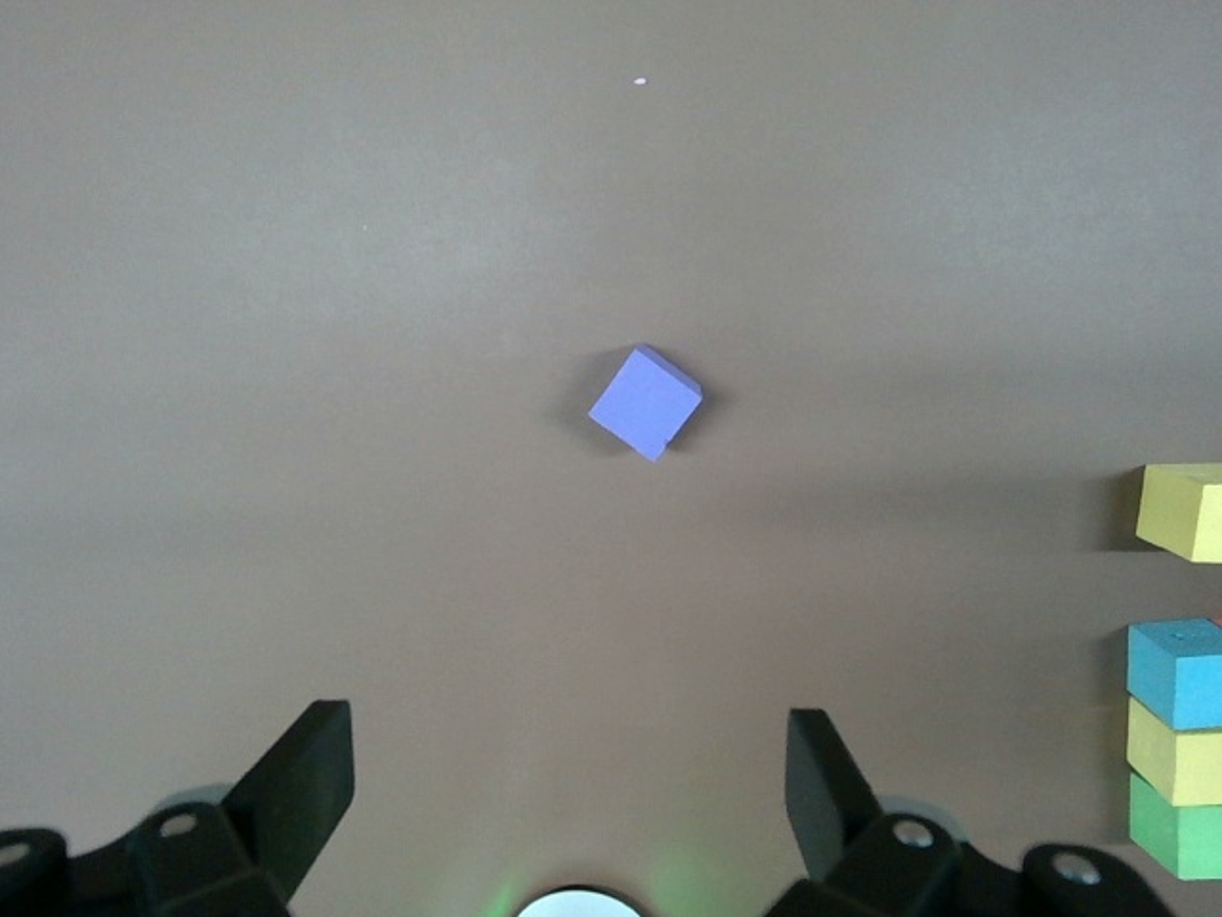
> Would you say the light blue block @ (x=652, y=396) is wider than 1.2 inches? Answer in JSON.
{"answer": true}
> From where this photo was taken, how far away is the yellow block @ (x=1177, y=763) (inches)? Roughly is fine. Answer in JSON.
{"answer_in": 22}
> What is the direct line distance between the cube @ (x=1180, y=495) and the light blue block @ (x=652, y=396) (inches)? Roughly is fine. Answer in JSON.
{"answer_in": 15}
